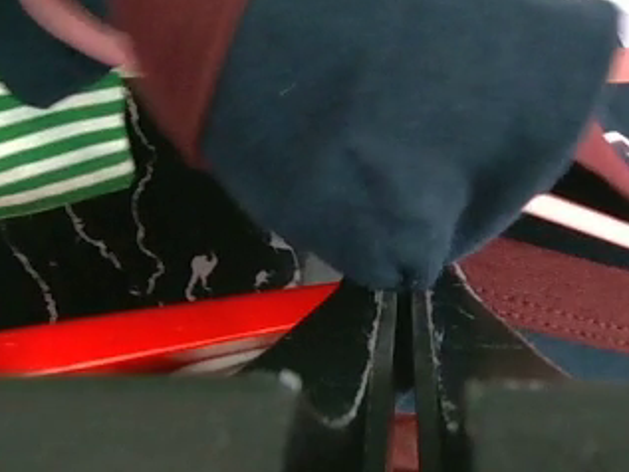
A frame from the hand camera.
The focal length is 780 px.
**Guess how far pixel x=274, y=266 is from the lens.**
roughly 36.5 cm

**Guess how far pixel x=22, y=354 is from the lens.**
roughly 21.4 cm

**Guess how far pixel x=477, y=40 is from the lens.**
roughly 9.4 cm

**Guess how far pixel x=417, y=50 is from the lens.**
roughly 9.5 cm

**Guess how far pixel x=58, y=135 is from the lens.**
roughly 26.8 cm

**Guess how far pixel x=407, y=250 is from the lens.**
roughly 10.4 cm

